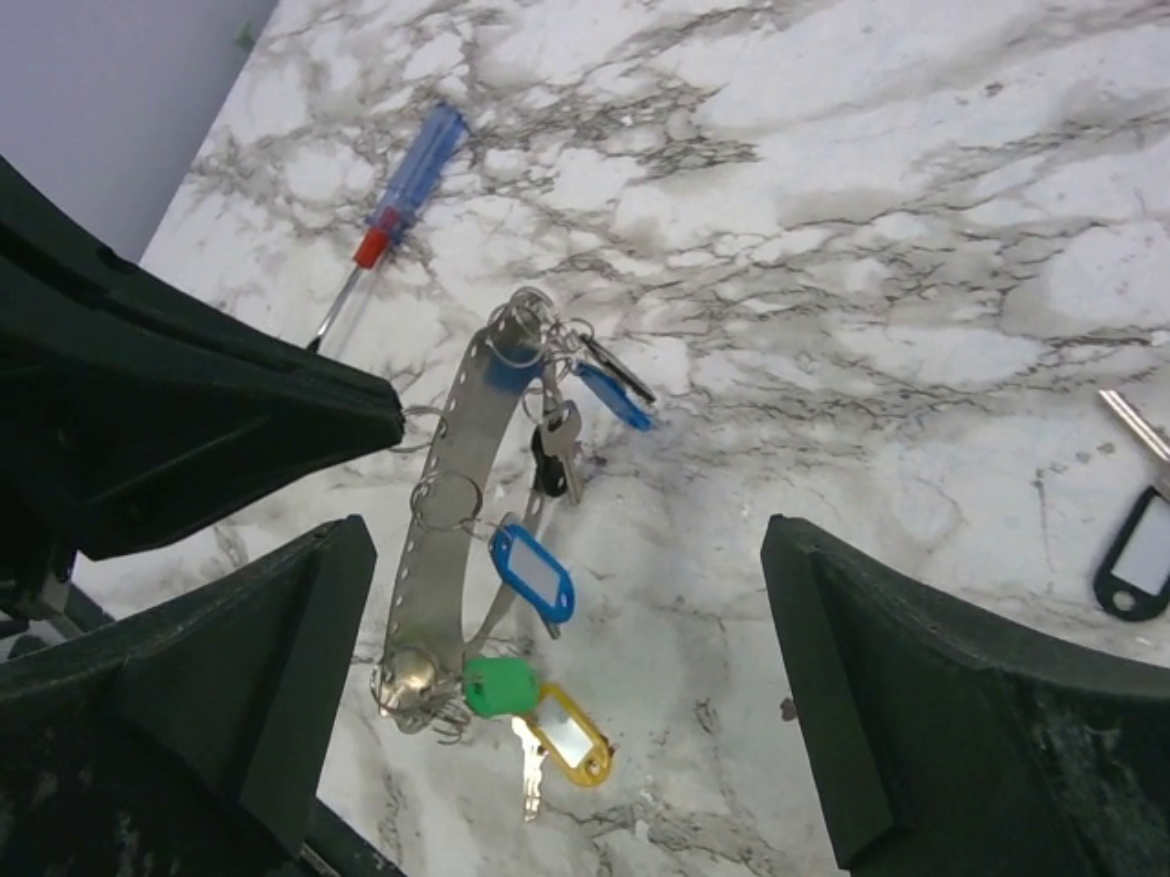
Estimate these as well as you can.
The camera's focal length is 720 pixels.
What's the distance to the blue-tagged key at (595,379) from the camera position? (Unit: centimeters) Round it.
about 28 cm
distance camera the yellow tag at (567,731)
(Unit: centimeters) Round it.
about 30 cm
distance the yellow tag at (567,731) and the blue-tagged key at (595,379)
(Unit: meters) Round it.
about 0.15 m
